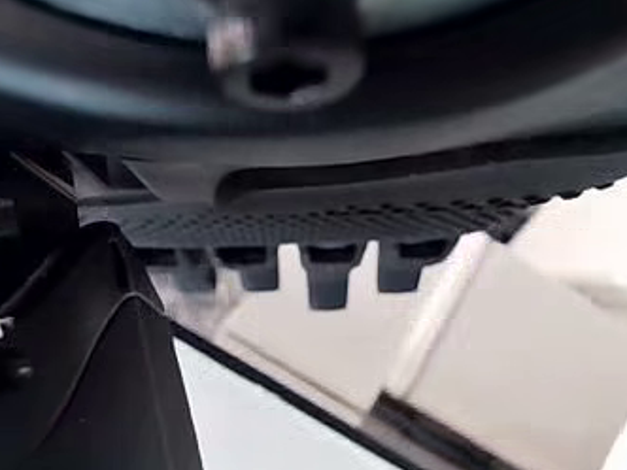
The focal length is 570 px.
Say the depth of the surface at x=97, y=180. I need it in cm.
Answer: approx. 7.0 cm
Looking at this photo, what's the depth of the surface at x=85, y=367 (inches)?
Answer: approx. 2.1 in
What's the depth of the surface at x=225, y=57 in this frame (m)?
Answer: approx. 0.048 m
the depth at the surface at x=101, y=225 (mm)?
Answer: approx. 66 mm
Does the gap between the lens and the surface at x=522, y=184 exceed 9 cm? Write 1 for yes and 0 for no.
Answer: 0
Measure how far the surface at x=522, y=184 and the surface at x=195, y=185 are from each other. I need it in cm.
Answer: approx. 3.8 cm
